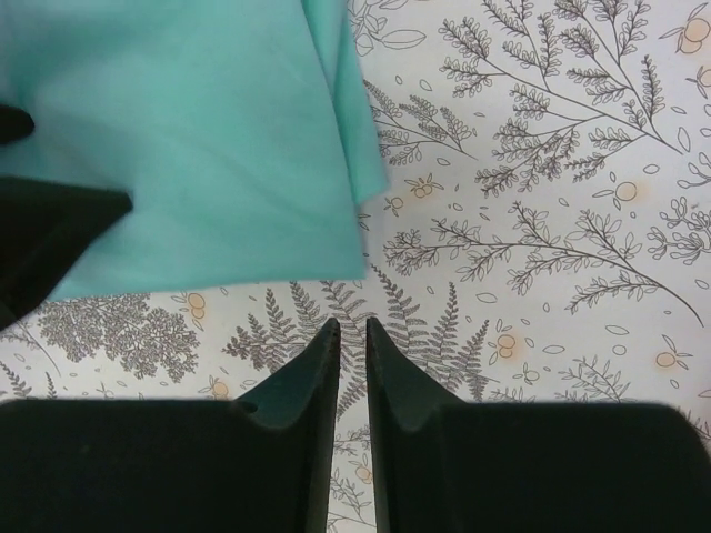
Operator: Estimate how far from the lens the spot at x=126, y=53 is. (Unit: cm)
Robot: 22.4cm
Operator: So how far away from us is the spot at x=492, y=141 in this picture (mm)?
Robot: 210mm
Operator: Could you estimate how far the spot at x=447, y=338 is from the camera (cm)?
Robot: 24.1cm
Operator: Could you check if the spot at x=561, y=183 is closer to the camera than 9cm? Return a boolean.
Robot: false
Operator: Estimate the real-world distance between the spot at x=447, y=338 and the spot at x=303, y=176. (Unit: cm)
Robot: 11.6cm
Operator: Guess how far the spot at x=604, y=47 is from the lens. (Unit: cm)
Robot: 19.0cm
